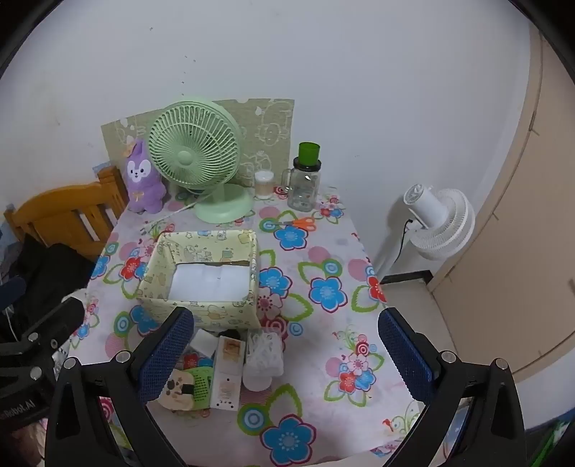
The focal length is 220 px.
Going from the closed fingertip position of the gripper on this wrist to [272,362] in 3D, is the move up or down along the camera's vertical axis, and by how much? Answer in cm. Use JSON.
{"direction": "down", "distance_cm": 13.8}

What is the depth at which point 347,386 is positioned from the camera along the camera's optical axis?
1.015 ft

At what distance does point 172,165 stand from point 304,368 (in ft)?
1.511

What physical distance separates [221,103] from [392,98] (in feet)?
1.646

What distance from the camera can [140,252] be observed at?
1.563 feet

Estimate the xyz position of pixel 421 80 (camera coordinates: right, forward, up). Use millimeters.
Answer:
(423, 447, 519)

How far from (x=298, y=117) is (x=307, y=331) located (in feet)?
1.782

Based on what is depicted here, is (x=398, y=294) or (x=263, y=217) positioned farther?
(x=398, y=294)

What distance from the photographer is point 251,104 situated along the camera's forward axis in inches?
19.77

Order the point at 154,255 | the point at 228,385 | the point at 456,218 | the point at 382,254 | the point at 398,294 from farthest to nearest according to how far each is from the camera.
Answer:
1. the point at 398,294
2. the point at 382,254
3. the point at 456,218
4. the point at 154,255
5. the point at 228,385

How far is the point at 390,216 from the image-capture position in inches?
34.35

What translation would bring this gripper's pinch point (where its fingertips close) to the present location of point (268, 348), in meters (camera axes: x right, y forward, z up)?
(-0.028, 0.193, -0.126)

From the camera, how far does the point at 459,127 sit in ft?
1.844

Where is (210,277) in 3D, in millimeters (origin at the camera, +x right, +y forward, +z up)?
(-157, 439, -65)

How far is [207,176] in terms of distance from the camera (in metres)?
0.425

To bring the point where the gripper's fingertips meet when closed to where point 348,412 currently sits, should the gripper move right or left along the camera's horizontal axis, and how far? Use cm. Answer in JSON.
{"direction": "right", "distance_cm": 10.1}

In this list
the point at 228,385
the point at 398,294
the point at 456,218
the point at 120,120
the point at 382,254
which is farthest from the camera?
the point at 398,294

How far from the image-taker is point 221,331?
0.367 meters

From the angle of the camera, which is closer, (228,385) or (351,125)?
(228,385)

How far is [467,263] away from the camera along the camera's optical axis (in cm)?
96.3

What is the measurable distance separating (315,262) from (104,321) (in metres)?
0.498

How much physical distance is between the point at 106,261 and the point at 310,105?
2.294 ft

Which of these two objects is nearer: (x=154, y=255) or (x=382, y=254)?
(x=154, y=255)

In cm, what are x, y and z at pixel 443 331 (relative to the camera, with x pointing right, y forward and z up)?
(103.1, 110.0, -56.1)

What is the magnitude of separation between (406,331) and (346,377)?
12.10 inches

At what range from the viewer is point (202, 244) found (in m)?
0.413

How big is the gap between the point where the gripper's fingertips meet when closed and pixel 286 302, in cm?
30.0
